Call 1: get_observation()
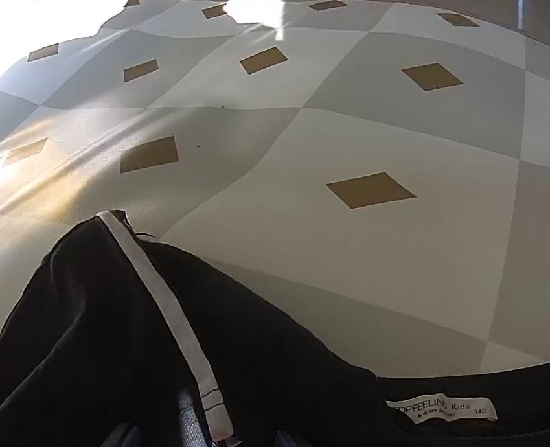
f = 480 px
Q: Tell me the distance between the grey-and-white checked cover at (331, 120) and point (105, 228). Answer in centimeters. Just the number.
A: 21.2
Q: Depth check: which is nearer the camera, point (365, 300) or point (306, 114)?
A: point (365, 300)
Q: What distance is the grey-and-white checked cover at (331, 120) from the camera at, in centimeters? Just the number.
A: 36.5
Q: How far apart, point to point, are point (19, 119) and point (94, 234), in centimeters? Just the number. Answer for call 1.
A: 39.7
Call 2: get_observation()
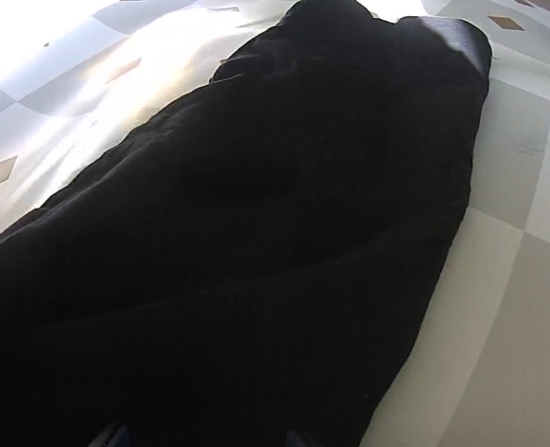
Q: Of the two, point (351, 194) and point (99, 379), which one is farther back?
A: point (351, 194)
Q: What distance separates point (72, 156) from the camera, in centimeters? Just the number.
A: 34.3
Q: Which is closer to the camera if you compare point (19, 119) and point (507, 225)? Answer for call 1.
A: point (507, 225)
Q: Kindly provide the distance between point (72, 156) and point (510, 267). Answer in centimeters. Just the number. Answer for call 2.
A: 30.4
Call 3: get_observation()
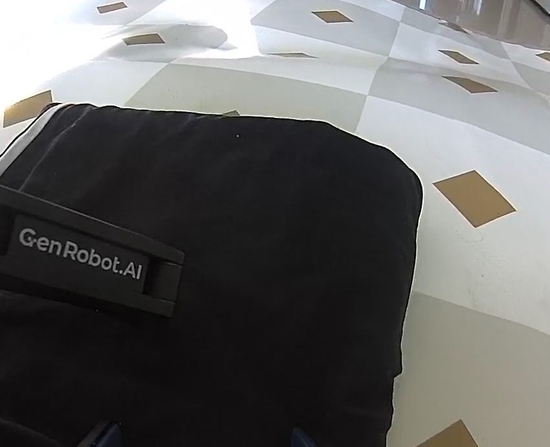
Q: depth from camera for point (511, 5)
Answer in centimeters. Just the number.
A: 220.0
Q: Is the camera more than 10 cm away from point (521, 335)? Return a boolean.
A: true
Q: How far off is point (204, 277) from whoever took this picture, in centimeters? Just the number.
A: 15.6
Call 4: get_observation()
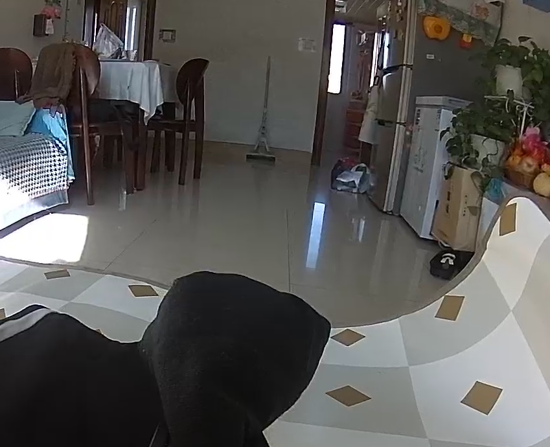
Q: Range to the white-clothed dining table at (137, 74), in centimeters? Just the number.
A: 259.0
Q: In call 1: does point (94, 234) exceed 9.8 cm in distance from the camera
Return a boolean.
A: true
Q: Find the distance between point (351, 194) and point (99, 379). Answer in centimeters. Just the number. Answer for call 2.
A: 14.4
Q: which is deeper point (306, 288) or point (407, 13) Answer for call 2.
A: point (407, 13)
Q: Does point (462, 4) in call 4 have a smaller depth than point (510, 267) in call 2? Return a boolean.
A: false
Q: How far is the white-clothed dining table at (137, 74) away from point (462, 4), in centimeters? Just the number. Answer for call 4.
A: 198.9
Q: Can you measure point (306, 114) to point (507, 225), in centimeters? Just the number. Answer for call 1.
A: 19.0
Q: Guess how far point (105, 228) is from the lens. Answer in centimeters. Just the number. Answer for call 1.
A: 21.2
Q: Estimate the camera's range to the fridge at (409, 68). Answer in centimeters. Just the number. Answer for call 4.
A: 273.6
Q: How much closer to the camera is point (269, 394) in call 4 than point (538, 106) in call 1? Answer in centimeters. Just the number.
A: 25.3
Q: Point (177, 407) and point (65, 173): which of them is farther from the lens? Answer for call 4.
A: point (65, 173)
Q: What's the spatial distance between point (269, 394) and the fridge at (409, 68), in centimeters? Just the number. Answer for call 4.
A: 291.1
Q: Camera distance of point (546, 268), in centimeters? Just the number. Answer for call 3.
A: 25.1
